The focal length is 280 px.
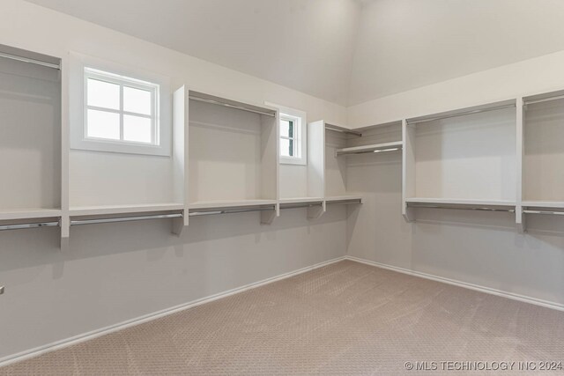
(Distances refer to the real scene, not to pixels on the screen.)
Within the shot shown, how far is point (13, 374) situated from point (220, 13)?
300 centimetres

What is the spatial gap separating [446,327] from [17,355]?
10.1 feet

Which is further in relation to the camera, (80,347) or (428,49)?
(428,49)

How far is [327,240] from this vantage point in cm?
401

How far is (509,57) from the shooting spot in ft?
9.24

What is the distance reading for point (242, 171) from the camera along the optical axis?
3.04m

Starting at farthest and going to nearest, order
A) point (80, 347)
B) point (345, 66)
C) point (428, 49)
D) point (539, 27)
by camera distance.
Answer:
point (345, 66) → point (428, 49) → point (539, 27) → point (80, 347)

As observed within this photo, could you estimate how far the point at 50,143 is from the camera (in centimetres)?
196

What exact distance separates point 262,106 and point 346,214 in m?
2.24

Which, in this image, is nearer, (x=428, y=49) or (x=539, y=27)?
(x=539, y=27)

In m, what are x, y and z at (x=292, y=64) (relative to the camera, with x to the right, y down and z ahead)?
(0.12, -1.44, 3.27)

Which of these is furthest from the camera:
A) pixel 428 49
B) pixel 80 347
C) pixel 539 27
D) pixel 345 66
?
pixel 345 66

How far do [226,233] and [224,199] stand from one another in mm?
358

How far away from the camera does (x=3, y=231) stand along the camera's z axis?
179 cm

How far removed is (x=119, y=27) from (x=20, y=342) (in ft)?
7.71

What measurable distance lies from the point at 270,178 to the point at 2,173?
2.06 meters

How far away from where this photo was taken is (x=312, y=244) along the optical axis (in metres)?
3.80

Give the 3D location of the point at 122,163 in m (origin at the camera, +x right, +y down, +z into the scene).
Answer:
(-1.28, -0.20, 2.25)

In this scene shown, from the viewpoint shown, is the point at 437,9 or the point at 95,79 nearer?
the point at 95,79

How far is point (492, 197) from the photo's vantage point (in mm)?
2963

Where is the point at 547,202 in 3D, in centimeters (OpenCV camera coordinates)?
(226, 12, 238)

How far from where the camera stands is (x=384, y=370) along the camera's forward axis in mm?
1727

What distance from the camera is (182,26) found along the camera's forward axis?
241cm
